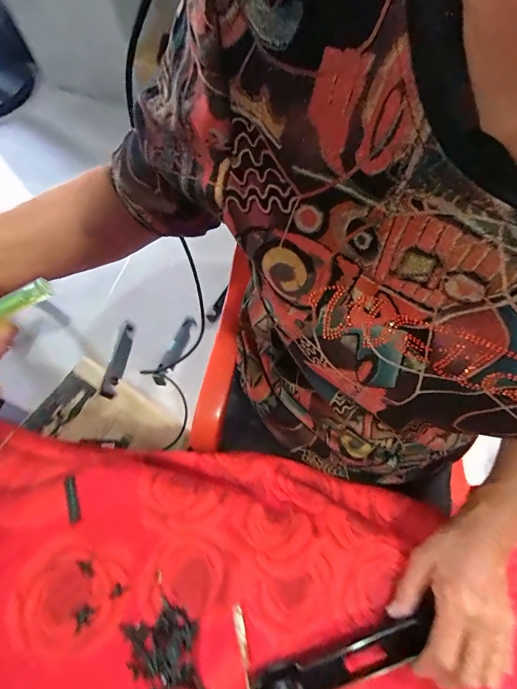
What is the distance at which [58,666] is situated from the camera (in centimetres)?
29.5

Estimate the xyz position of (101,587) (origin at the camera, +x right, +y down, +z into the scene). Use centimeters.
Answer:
(-14.9, 23.1, 31.7)

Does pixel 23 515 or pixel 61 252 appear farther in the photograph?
pixel 23 515

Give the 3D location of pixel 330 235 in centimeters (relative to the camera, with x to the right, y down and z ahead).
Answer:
(4.3, -6.4, 19.7)

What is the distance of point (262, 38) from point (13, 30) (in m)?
2.330

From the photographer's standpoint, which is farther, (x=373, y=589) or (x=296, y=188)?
(x=373, y=589)

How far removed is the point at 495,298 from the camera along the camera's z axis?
6.55 inches

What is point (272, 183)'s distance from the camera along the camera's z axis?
19.5 centimetres

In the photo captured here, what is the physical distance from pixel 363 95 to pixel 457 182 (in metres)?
0.057

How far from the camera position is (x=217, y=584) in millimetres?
316

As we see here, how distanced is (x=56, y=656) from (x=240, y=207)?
0.413 metres

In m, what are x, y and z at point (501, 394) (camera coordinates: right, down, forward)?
(0.151, 0.031, 0.207)

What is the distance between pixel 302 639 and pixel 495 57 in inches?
16.00

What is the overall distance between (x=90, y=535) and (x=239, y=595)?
159mm

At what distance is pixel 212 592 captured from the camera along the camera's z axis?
0.313 metres

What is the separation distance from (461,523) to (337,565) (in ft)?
0.399

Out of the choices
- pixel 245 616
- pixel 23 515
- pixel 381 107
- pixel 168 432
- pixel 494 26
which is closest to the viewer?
pixel 494 26

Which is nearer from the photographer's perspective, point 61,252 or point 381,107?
point 381,107

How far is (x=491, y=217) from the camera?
0.474ft

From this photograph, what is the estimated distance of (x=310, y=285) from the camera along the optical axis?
0.218 metres

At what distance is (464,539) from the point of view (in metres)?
0.295

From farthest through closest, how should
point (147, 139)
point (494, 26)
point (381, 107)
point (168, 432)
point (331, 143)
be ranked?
point (168, 432) → point (147, 139) → point (331, 143) → point (381, 107) → point (494, 26)

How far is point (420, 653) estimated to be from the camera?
269 millimetres
